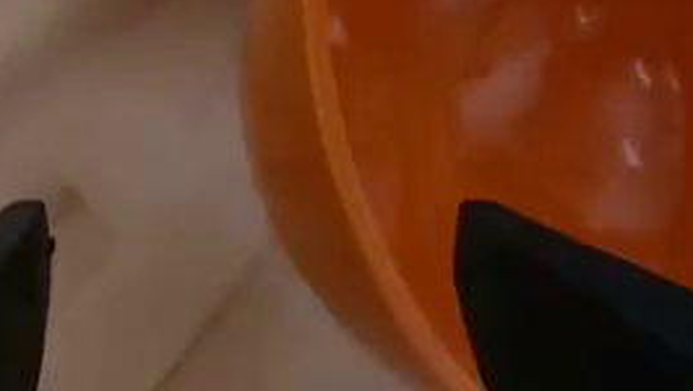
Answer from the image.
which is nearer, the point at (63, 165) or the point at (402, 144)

The point at (402, 144) is nearer the lens.

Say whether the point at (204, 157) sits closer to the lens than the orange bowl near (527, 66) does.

No.

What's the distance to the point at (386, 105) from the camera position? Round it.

29 cm, roughly.

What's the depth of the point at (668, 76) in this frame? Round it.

It's about 33 cm away.

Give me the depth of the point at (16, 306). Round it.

Maybe 9 cm.

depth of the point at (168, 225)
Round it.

It's 36 cm away.

